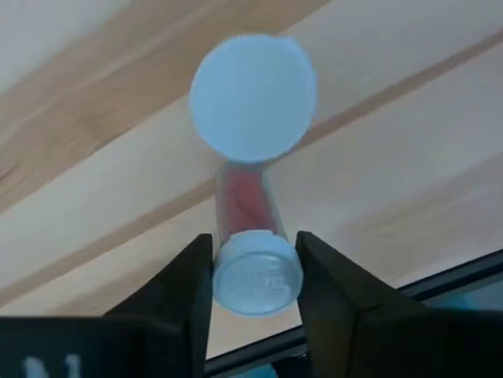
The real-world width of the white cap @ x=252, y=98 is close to 2.5 centimetres.
